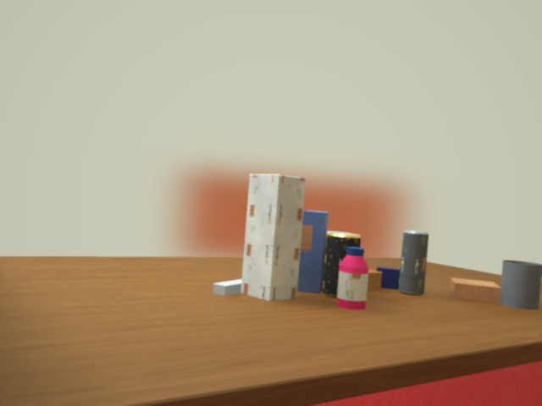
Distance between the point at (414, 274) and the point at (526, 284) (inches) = 8.4
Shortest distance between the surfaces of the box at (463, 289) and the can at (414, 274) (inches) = 2.4
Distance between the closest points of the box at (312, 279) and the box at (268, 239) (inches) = 2.3
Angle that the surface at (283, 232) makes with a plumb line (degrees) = 0
